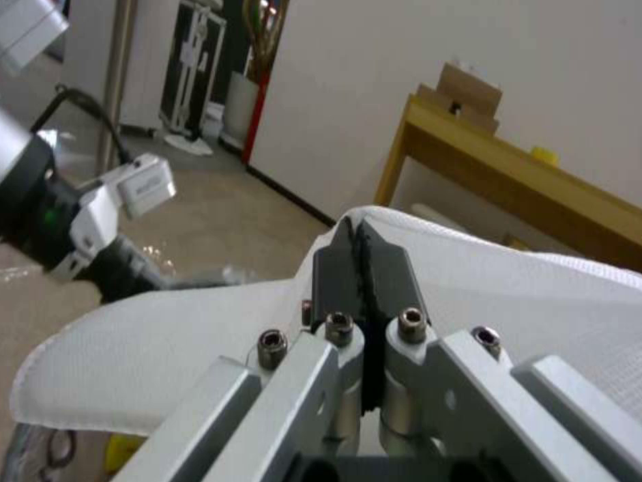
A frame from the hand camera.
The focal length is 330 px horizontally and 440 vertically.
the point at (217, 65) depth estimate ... 252.1 cm.
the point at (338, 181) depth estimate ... 229.0 cm.
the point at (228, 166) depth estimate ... 246.0 cm.
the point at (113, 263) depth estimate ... 27.3 cm.
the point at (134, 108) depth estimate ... 202.8 cm.
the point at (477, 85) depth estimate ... 161.0 cm.
